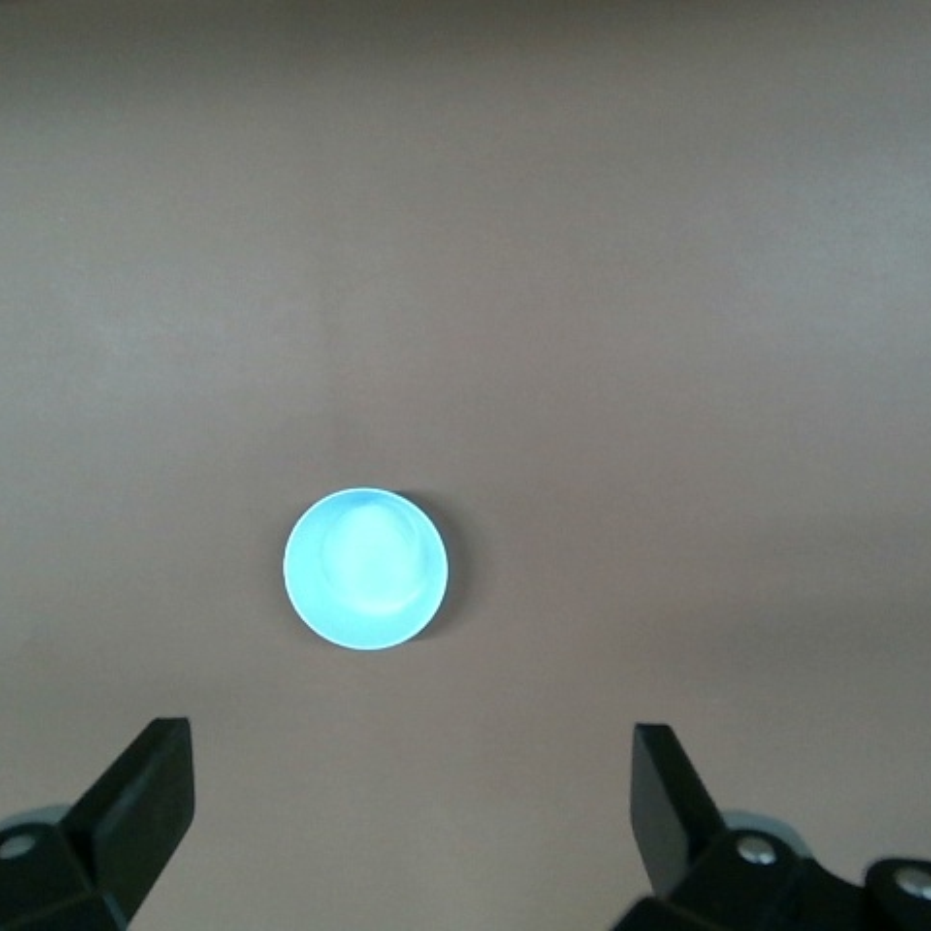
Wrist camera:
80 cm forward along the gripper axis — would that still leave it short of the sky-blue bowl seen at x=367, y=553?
No.
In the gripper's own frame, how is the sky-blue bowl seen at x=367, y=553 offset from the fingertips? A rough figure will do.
Move 6 cm left, 5 cm down and 42 cm forward.
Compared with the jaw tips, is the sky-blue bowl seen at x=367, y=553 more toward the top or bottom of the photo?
The sky-blue bowl seen at x=367, y=553 is closer to the top edge than the jaw tips.
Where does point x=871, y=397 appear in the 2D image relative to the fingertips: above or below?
In the 2D image, point x=871, y=397 is above the fingertips.
